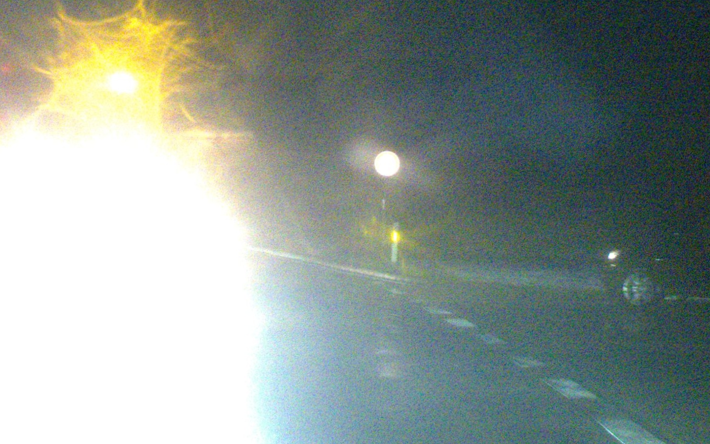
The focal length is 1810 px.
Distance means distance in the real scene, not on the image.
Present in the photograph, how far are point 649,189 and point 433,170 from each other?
13951 mm

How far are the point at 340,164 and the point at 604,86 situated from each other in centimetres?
3249

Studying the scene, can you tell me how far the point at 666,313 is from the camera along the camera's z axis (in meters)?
27.2

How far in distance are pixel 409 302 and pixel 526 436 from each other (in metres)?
32.5

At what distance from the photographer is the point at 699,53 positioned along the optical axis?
1217 inches

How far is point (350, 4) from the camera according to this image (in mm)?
54855

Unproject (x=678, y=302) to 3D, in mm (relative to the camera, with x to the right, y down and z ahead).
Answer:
(4846, 1192, 26990)

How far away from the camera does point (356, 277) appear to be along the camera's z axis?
45.0m

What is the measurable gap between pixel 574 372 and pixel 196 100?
58.4 metres

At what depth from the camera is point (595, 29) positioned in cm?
7765

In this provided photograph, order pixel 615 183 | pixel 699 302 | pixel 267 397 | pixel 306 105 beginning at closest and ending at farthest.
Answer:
pixel 267 397, pixel 699 302, pixel 306 105, pixel 615 183

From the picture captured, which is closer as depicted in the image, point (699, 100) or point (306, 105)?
point (699, 100)

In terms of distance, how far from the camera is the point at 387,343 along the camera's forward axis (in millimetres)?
44933

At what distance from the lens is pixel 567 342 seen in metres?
20.6

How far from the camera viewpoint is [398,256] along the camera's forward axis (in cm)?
4492

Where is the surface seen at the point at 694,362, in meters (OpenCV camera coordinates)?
(3.47, 1.42, 18.38)

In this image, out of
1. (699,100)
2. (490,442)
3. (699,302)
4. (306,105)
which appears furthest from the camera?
(306,105)

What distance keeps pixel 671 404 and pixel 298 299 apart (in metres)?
31.1

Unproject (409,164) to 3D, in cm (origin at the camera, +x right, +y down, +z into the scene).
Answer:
(136, -142, 4492)

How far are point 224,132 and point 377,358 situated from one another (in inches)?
1095

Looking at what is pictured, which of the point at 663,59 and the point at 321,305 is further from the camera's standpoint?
the point at 321,305

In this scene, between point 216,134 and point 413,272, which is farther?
point 216,134

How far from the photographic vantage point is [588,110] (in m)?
75.4
